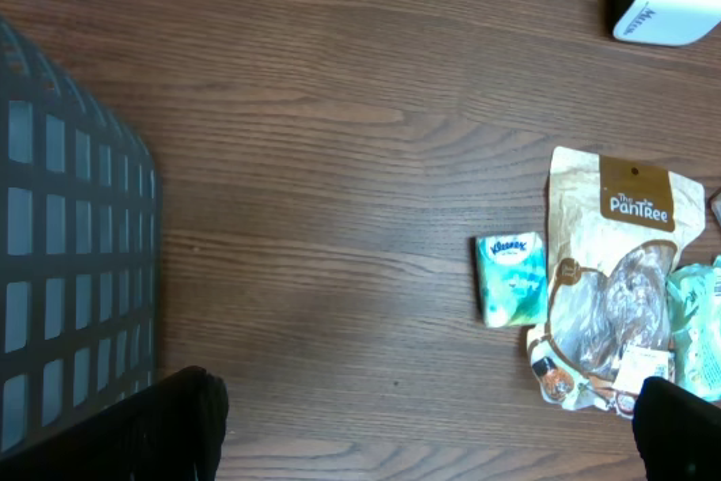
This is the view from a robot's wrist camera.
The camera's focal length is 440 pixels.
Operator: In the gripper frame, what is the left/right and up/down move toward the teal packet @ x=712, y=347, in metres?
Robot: Right 0.256 m, then down 0.188 m
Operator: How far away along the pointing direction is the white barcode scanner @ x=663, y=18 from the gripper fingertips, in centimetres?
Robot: Approximately 35.5 cm
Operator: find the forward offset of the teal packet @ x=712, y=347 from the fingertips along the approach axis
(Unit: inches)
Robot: Approximately 9.4 in
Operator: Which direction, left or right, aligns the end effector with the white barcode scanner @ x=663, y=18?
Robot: Right
